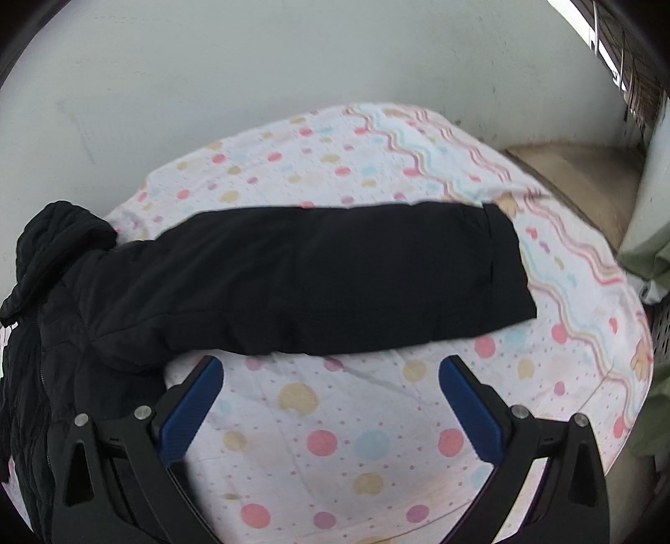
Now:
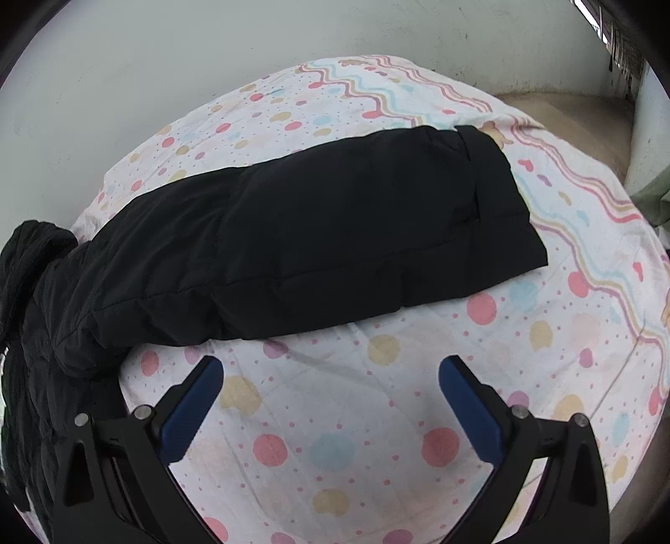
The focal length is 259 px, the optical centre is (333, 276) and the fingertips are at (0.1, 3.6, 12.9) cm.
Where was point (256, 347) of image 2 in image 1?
[317, 361]
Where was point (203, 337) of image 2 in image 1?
[272, 350]
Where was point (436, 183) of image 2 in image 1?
[465, 254]
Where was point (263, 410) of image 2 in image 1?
[319, 411]
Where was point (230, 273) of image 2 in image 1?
[312, 303]
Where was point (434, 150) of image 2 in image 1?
[466, 227]
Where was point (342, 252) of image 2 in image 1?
[397, 299]
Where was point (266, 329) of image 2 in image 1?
[331, 348]
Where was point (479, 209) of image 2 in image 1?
[492, 275]
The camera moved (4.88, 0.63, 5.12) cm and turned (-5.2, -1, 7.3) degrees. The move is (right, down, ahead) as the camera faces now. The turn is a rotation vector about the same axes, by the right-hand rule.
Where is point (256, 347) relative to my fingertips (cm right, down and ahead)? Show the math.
Match in image 1: (317, 361)
Lens distortion: small
Corrected for the turn = (317, 361) rotated by (5.2, 1, -7.3) degrees = (331, 337)
Parallax in x = 331 - 256 = 75 px
Pixels from centre = 331 - 333 = -2 px
Depth = (focal length × move right - pixels from centre × move ahead) / parallax = (259 × 4.88 - (-2) × 5.12) / 75 = (1263.92 - (-10.24)) / 75 = 1274.16 / 75 = 17.0 cm
Right of the camera ≈ -5.3 cm
Down from the camera ≈ 4.9 cm
Offset = (right, down, depth) - fingertips = (-5.3, 4.9, 17.0) - (0.1, 3.6, 12.9) = (-5.4, 1.3, 4.1) cm
If I closed now, would that point be between the fingertips? no
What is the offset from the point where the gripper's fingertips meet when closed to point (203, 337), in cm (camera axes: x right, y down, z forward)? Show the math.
Match in image 1: (272, 350)
Lens distortion: too large to triangulate
Estimated depth ≈ 15.9 cm
Right of the camera ≈ -8.9 cm
Down from the camera ≈ 4.3 cm
Offset = (right, down, depth) - fingertips = (-8.9, 4.3, 15.9) - (0.1, 3.6, 12.9) = (-9.0, 0.7, 3.0) cm
If I closed now, would that point be between the fingertips? no
